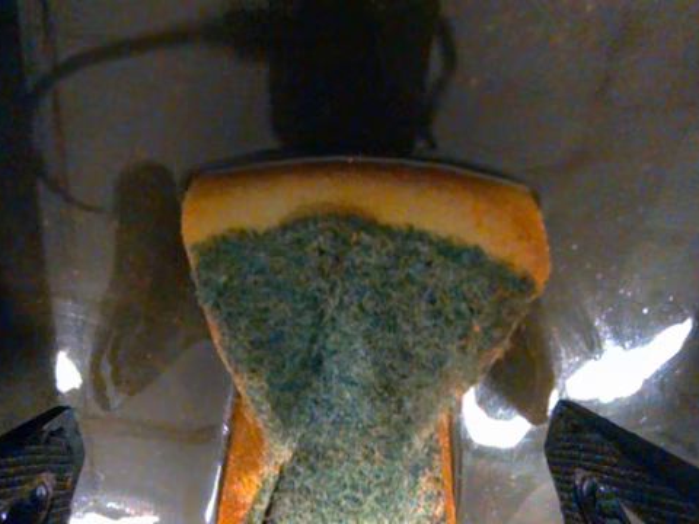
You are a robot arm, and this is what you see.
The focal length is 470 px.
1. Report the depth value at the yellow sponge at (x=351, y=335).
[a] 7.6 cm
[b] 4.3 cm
a
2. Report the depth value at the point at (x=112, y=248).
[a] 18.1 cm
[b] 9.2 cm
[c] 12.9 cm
b
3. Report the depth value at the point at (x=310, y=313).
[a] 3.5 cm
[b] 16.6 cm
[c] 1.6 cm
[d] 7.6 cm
d
